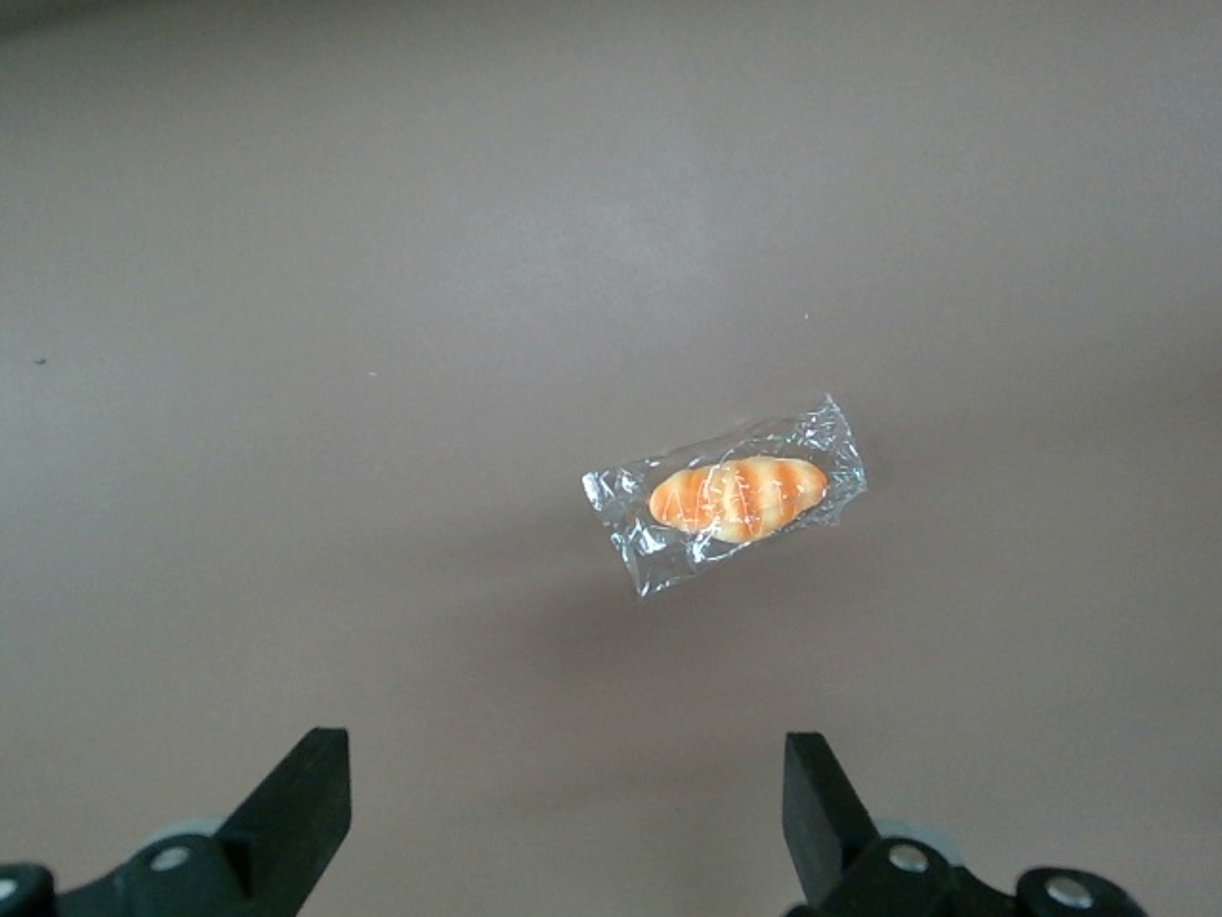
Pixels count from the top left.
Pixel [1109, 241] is 0.0 centimetres above the tabletop.
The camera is 57.0 centimetres above the tabletop.
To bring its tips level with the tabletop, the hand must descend 41.6 centimetres.
